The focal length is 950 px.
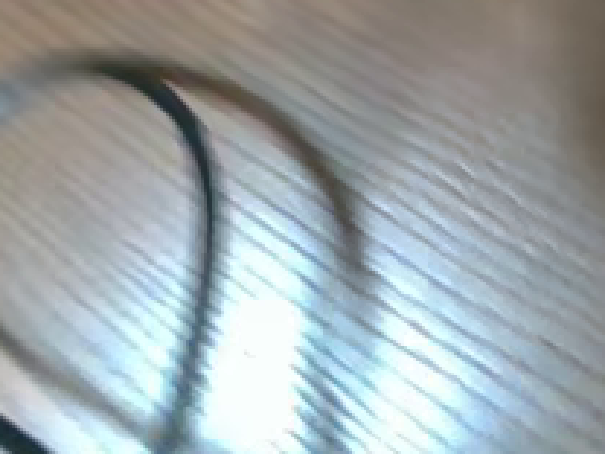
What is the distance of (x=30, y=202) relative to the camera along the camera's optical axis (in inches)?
8.84

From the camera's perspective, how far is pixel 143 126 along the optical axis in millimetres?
211

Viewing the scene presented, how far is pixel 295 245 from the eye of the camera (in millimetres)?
199

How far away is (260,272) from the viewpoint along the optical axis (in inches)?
7.98

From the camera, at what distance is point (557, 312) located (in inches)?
7.10

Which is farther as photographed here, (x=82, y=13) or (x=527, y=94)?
(x=82, y=13)

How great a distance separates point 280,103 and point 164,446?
3.19 inches

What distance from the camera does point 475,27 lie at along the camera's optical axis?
181mm

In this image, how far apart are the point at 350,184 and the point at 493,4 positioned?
4.5 centimetres

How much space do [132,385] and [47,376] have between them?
2.4 centimetres

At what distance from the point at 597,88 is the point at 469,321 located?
5.0 centimetres

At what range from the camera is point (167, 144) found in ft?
0.686

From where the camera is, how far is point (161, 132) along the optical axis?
0.209 meters

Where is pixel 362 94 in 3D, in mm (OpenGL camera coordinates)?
(12, 27, -191)

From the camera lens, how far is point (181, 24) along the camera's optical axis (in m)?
0.205

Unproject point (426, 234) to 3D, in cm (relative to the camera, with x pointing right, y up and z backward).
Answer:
(2.4, -0.1, -18.8)

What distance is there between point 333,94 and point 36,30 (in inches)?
3.08

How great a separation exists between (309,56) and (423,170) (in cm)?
3.3

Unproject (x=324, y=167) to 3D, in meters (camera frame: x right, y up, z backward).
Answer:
(0.004, 0.013, -0.195)
